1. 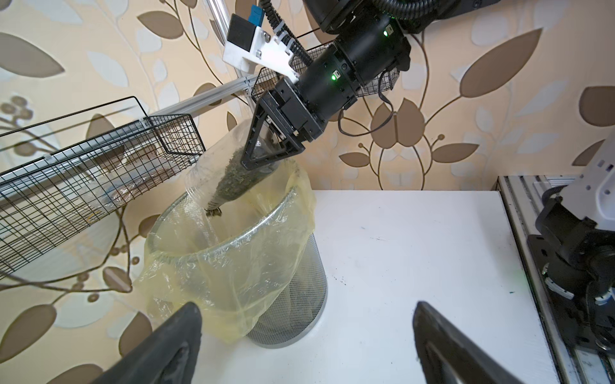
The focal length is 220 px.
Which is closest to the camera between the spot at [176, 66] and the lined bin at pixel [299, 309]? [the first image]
The lined bin at pixel [299, 309].
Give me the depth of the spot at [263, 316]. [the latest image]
37.0 cm.
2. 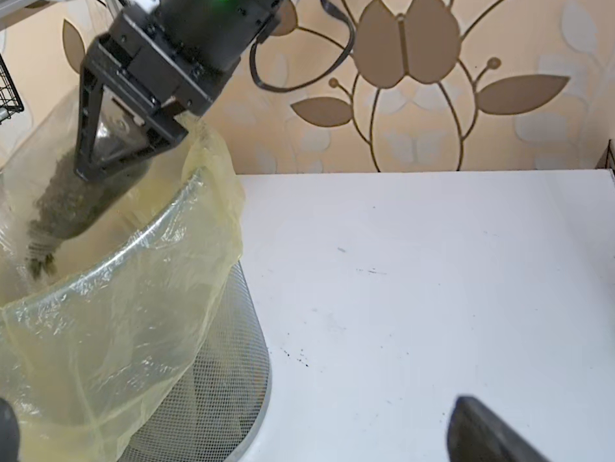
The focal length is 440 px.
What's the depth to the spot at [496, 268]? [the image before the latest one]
40.8 cm.
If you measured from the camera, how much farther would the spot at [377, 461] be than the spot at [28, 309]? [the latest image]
19.1 cm.
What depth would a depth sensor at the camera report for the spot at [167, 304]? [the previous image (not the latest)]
28.1 cm.
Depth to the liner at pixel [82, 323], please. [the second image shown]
24.8 cm.
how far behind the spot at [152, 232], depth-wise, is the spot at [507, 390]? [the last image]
18.8 cm.
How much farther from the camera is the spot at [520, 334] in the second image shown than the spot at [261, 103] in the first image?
26.8 cm.
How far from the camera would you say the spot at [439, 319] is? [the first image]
8.0 cm.
